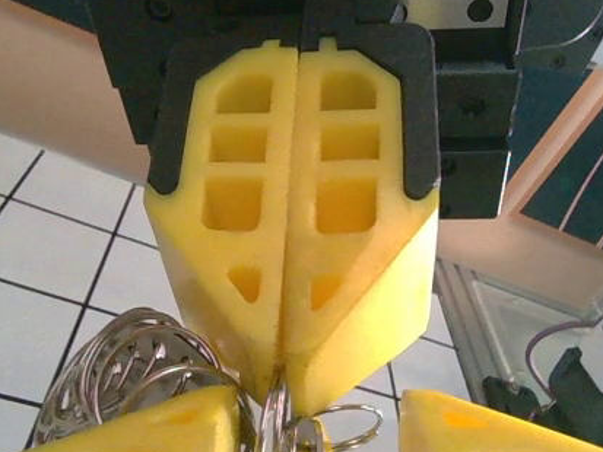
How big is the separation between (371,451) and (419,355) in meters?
0.160

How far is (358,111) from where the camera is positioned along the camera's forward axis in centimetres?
10.4

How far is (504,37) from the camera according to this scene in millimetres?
141

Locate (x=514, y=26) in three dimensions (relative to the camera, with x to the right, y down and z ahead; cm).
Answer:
(5.2, -4.9, 13.9)

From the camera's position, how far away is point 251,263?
0.092 meters

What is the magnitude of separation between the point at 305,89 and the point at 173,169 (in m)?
0.029

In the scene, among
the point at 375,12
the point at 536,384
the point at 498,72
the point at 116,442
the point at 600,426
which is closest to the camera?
the point at 116,442

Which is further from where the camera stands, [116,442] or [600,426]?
[600,426]

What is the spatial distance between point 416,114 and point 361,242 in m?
0.027

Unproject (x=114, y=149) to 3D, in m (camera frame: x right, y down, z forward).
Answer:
(-0.228, -0.094, 0.705)

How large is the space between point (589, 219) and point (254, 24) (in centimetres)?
78.7

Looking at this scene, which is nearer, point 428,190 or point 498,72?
point 428,190

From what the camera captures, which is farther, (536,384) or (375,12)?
(536,384)

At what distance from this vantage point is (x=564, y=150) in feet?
2.409

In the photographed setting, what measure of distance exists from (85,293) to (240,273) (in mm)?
439

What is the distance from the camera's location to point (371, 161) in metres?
0.099

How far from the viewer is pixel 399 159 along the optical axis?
98mm

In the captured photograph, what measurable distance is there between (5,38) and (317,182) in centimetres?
65.3

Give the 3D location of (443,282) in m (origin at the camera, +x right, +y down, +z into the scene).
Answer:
(0.191, 0.075, 0.777)

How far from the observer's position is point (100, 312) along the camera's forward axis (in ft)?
1.592

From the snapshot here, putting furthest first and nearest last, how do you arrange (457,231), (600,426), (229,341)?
(457,231), (600,426), (229,341)

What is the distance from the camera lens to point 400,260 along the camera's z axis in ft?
0.301

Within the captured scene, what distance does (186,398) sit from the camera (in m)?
0.086
